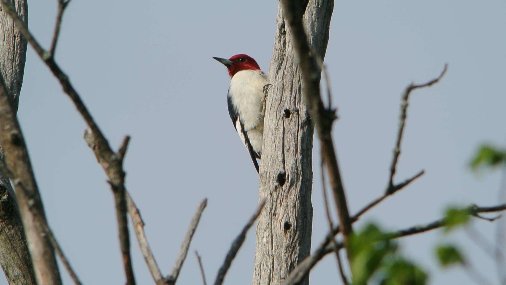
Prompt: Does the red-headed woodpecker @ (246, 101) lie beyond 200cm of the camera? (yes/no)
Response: No

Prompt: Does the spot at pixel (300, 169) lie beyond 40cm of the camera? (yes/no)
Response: Yes

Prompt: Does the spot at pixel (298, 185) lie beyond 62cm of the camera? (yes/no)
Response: Yes

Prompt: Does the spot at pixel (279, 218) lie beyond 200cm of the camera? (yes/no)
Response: No

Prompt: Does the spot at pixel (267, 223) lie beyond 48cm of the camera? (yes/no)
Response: Yes

